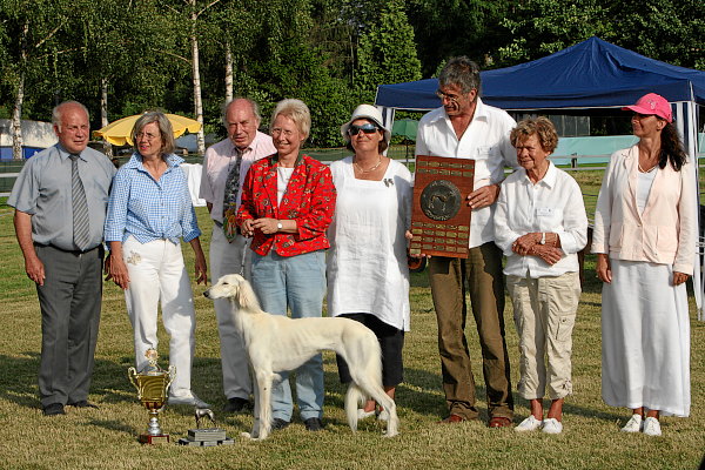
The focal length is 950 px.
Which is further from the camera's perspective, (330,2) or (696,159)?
(330,2)

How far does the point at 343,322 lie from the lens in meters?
5.32

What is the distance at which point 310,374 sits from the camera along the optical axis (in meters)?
5.62

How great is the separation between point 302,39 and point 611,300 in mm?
37477

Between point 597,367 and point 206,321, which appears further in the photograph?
point 206,321

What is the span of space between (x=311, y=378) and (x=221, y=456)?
2.57 ft

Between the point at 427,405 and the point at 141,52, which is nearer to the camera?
the point at 427,405

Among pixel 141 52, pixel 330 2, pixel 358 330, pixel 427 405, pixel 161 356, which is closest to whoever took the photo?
pixel 358 330

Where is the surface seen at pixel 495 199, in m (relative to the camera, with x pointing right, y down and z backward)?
(0.82, -0.20, -5.43)

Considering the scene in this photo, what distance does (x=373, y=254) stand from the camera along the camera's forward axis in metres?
5.55

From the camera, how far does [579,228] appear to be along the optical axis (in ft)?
17.4

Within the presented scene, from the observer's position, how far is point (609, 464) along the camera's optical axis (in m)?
4.84

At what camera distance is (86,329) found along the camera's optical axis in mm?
6340

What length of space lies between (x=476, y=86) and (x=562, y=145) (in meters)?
31.9

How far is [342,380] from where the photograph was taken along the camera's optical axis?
19.1 feet

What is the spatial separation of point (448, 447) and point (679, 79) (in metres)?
6.22

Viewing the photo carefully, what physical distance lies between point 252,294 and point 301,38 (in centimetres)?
3656

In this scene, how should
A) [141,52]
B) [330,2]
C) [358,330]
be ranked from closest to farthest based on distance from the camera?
[358,330]
[141,52]
[330,2]

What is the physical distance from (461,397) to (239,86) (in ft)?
116

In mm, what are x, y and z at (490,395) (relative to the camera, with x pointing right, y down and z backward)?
(818, 950, -5629)

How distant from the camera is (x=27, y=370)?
7688 mm

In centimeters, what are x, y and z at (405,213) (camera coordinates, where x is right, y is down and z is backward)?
(32, -13, -561)

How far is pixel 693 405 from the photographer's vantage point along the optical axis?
603cm
